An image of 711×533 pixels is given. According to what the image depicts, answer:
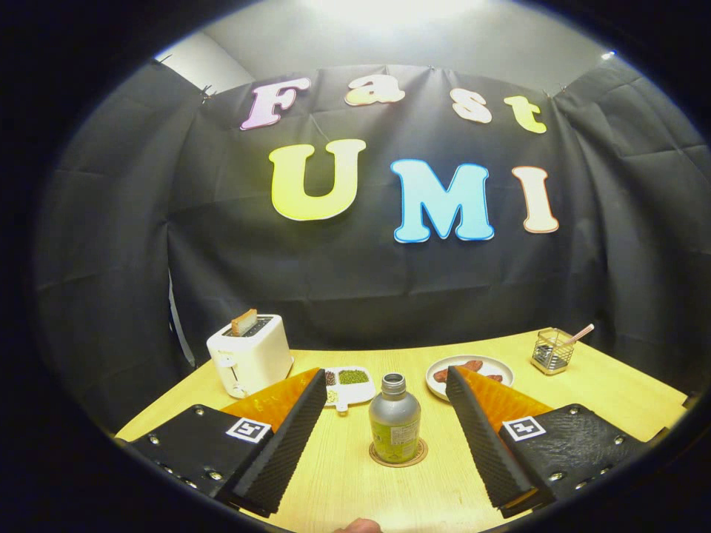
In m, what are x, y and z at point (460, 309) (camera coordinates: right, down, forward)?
(0.339, 0.162, 0.728)

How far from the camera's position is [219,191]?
28.63 inches

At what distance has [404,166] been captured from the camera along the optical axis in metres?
0.717

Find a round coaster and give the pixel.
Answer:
(398,464)

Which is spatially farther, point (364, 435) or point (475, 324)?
point (475, 324)

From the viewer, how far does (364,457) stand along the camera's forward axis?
262 millimetres

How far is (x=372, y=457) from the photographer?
25.7 centimetres

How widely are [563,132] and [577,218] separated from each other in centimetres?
52.1

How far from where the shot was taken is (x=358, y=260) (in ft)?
2.382

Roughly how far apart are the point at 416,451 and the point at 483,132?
3.587 ft

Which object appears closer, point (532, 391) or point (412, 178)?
point (532, 391)

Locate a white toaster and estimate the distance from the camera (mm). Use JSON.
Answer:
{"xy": [249, 354], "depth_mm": 392}

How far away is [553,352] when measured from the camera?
39.5 cm

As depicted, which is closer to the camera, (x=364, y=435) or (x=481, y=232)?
(x=364, y=435)

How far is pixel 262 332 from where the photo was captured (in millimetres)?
463

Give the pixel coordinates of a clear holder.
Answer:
(552, 351)

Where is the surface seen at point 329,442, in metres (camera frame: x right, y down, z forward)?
(-0.058, 0.333, 0.301)

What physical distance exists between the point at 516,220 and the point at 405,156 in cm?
46.5

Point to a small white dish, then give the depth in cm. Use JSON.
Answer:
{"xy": [349, 386], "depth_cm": 47.0}

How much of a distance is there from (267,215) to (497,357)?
0.825 m

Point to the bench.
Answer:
(352, 488)

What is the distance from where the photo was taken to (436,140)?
0.713 meters
